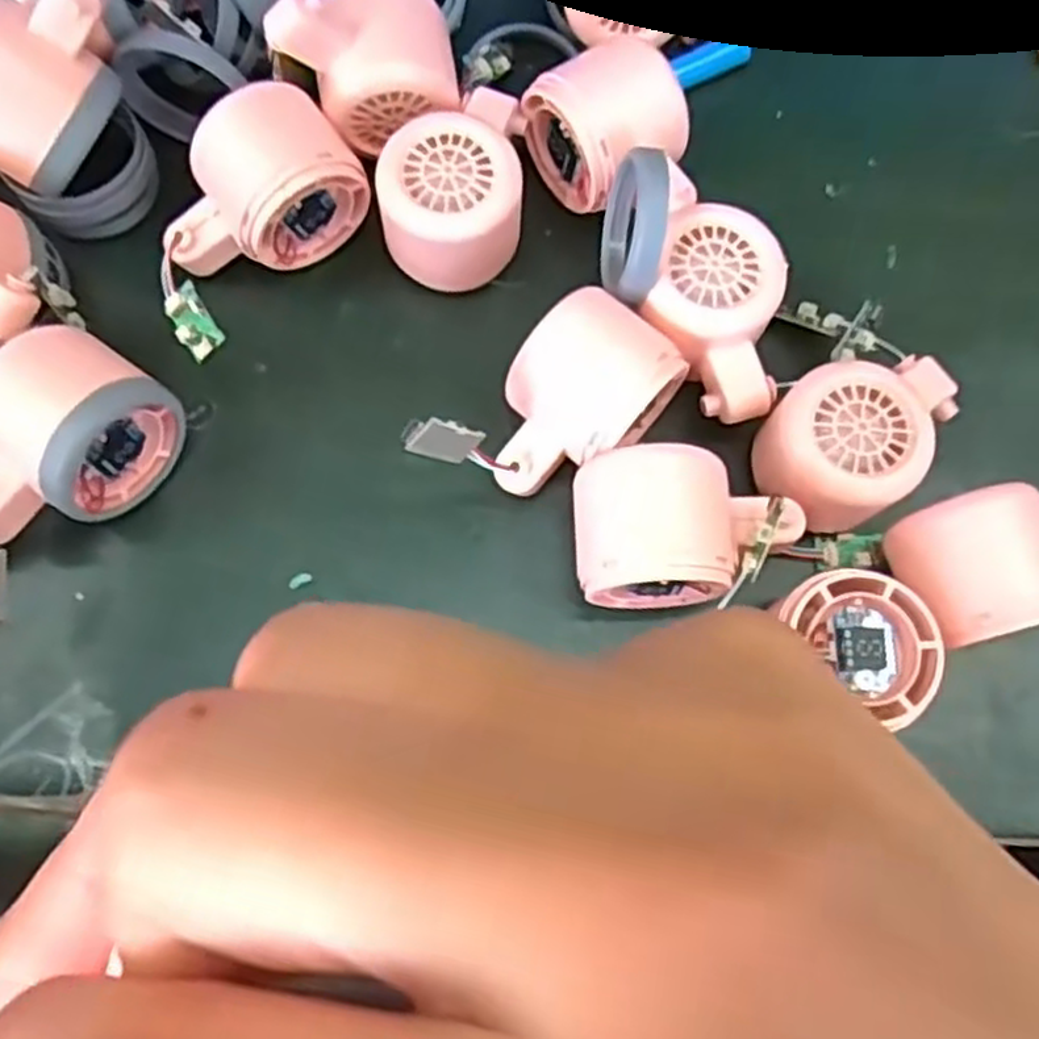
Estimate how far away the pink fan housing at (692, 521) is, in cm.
35.2
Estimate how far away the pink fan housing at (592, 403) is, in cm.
35.9
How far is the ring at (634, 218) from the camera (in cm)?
35.8
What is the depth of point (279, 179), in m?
0.35
